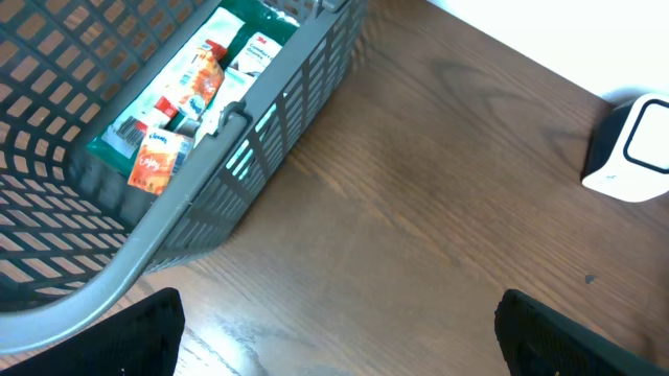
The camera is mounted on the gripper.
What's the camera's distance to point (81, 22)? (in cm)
35.4 cm
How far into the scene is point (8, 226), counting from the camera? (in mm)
259 mm
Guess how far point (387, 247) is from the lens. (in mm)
455 mm
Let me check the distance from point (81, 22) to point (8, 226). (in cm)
22.6 cm
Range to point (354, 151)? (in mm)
484 mm
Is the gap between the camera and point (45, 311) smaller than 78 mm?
Nope
